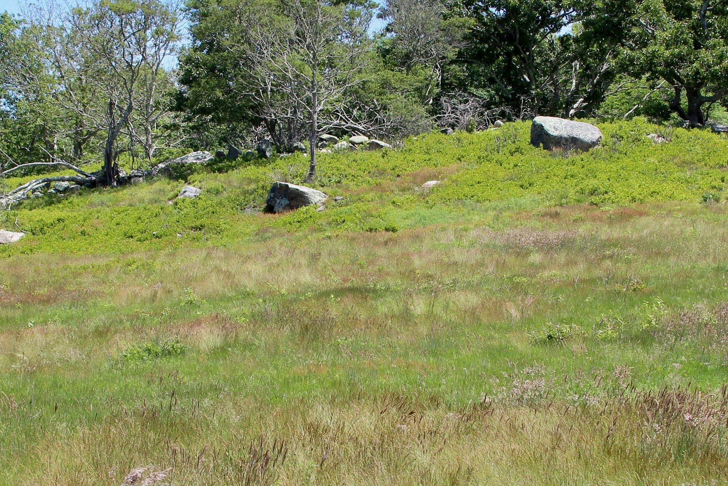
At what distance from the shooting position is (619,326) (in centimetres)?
1267

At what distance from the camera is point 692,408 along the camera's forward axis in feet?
23.8

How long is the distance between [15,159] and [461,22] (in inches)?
1469

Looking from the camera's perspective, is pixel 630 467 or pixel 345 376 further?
pixel 345 376

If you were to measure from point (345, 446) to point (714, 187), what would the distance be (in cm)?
3078

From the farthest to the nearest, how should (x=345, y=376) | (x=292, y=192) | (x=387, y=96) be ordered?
(x=387, y=96) > (x=292, y=192) > (x=345, y=376)

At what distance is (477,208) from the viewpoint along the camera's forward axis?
33724mm

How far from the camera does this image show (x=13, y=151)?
212 ft

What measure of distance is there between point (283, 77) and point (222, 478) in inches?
1578

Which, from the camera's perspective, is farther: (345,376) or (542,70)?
(542,70)

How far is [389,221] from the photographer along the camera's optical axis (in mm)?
32258

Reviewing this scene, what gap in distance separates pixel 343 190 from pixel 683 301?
84.2 ft

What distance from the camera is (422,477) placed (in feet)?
20.6

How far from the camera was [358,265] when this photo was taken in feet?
74.3

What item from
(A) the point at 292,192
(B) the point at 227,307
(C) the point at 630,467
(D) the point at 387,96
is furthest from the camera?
(D) the point at 387,96

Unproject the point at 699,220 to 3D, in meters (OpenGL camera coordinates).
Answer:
(11.07, 0.73, -27.01)

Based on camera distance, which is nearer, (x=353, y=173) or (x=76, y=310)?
(x=76, y=310)

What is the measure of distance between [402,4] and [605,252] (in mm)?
38775

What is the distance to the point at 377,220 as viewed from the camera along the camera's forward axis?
107 feet

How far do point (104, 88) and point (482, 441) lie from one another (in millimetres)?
43737

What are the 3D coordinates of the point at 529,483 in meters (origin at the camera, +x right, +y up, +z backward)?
(1.24, -1.80, -6.01)

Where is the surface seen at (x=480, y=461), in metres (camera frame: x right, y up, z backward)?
(0.94, -1.76, -6.45)

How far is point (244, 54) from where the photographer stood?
157 ft
